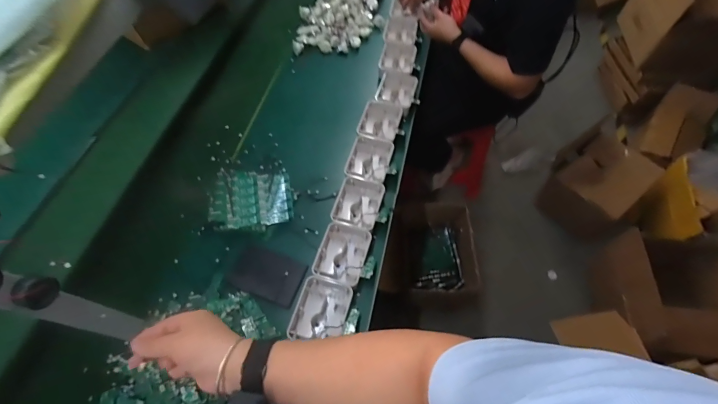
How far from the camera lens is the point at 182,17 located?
54.8cm

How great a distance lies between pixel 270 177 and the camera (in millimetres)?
797

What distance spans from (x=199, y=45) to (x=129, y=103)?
332mm

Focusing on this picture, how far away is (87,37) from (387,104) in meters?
0.64

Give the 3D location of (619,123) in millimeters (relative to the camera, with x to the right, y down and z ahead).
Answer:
(1312, -394, 1729)

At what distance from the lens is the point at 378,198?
803mm

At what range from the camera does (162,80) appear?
3.691ft

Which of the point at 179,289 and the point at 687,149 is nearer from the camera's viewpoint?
the point at 179,289

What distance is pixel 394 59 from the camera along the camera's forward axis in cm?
101.0

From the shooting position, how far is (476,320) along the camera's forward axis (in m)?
1.24

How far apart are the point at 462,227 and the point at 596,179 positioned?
23.86 inches

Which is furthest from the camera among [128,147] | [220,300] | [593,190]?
[593,190]

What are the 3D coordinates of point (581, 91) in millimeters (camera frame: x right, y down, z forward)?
(960, -476, 1477)

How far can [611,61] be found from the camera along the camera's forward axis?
5.908 ft

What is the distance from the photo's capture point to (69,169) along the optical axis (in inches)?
33.10

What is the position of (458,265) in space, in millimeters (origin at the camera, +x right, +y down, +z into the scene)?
(373, 237, 1286)

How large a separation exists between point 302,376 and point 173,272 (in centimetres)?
53.9

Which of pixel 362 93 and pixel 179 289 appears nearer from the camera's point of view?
pixel 179 289

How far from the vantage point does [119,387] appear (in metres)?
0.59

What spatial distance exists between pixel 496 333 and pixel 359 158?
34.63 inches

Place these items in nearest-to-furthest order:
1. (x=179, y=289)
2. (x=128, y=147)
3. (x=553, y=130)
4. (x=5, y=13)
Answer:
(x=5, y=13), (x=179, y=289), (x=128, y=147), (x=553, y=130)

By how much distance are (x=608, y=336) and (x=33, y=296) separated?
6.108 feet

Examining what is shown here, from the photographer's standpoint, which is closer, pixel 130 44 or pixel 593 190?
pixel 130 44
